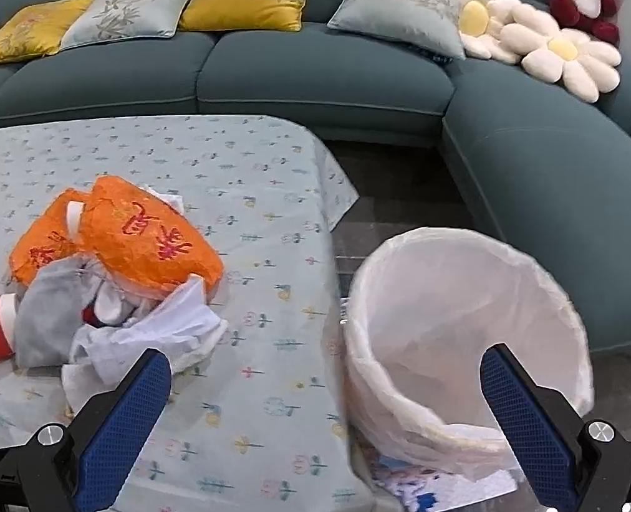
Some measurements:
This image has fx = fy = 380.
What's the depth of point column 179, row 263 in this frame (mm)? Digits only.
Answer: 317
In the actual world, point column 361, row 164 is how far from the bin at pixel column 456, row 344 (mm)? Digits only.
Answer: 900
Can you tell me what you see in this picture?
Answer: Your two gripper fingers are in front of a cloth-covered table with crumpled orange packaging and other items on it, next to a lined bin, with a green-grey sofa with cushions behind.
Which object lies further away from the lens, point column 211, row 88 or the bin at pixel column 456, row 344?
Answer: point column 211, row 88
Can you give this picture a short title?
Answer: Living Room Tidy-Up
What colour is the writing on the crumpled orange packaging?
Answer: Red
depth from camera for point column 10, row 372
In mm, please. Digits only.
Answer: 258
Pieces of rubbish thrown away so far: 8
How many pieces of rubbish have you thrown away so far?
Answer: I have thrown away 8 pieces of rubbish so far.
